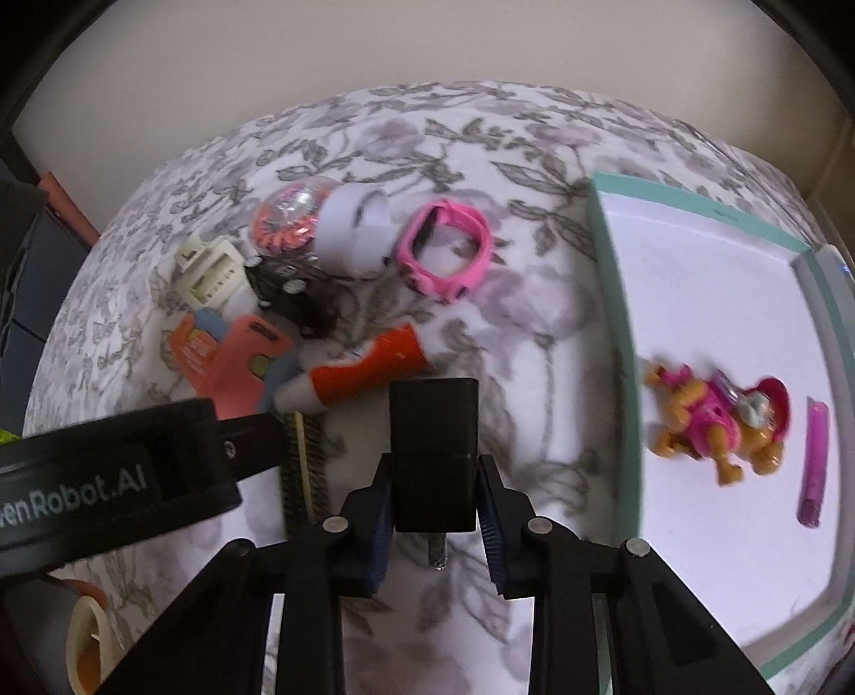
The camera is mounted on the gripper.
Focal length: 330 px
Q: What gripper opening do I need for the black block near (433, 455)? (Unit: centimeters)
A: 2.6 centimeters
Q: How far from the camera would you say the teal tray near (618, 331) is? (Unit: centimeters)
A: 13.0 centimeters
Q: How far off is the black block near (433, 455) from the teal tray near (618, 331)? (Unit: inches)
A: 3.9 inches
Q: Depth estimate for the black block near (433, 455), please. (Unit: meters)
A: 0.095 meters
